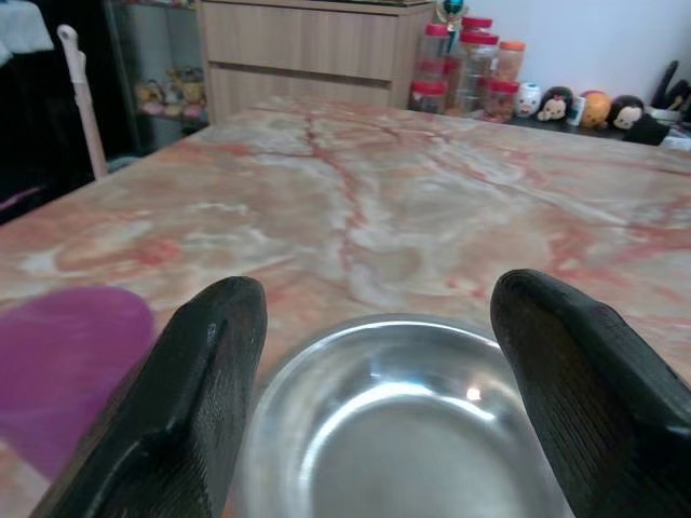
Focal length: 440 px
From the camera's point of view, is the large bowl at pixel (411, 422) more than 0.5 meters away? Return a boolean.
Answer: False
